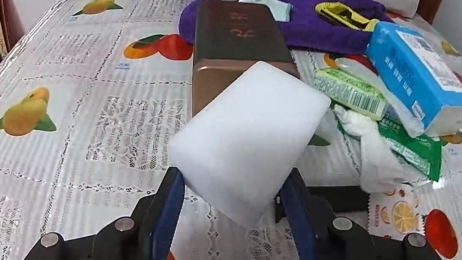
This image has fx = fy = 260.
10 cm: is the white sponge block @ (237, 151) wider than that?
no
What's the depth of the white sponge block @ (237, 151) in this frame (cm)? Just the number.
10.6
